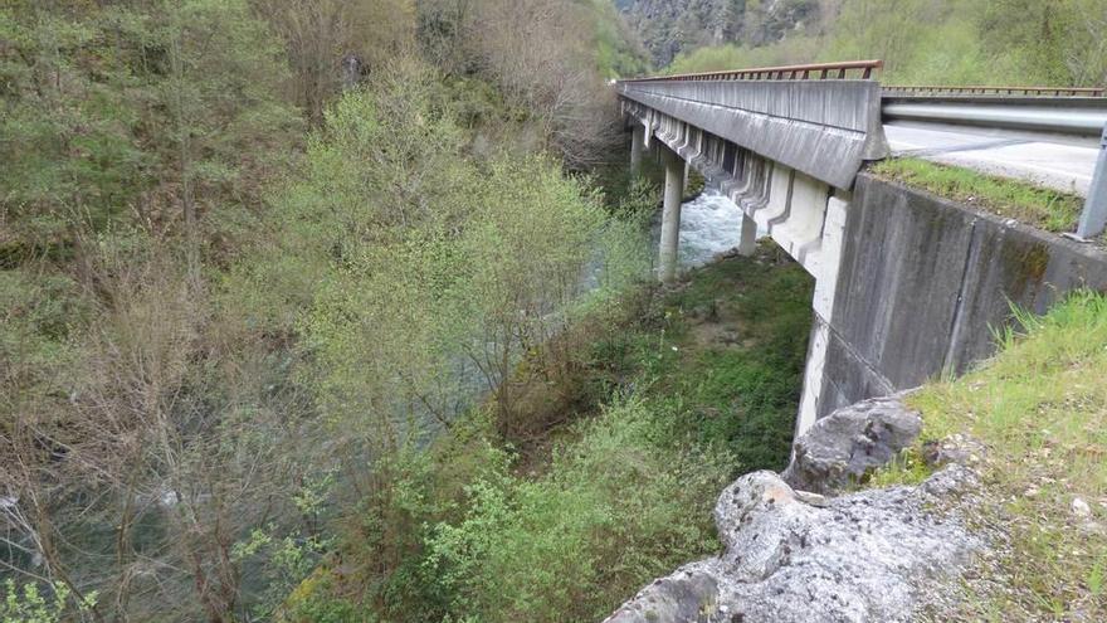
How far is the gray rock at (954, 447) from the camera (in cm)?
268.8
